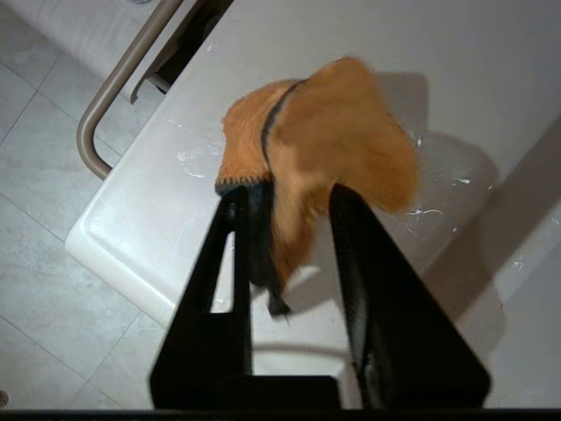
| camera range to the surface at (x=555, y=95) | 10.6 inches |
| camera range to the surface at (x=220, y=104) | 10.3 inches |
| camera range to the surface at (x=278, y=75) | 10.3 inches |
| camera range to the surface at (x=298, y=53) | 10.2 inches |
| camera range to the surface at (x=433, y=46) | 10.4 inches |
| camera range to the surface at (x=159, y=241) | 10.6 inches |
